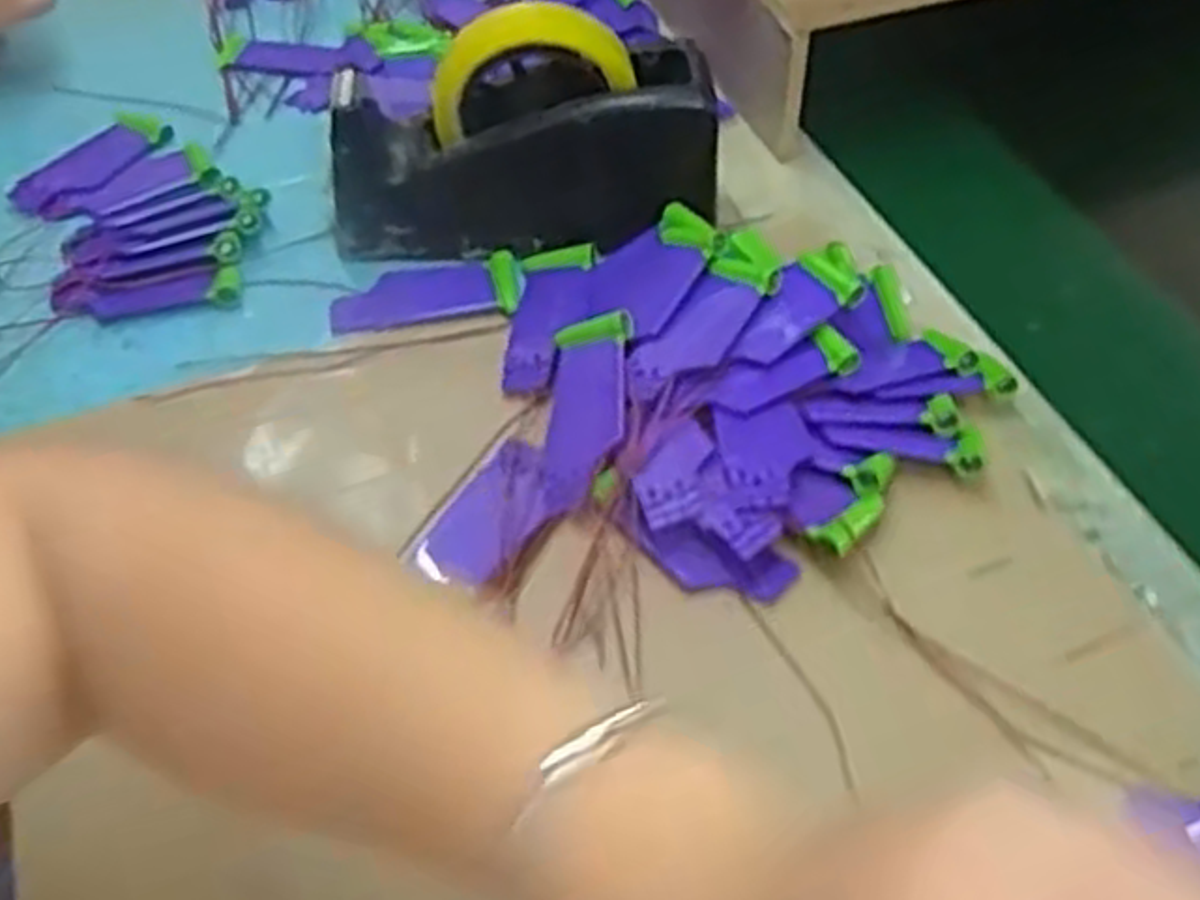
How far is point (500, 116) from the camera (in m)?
0.585
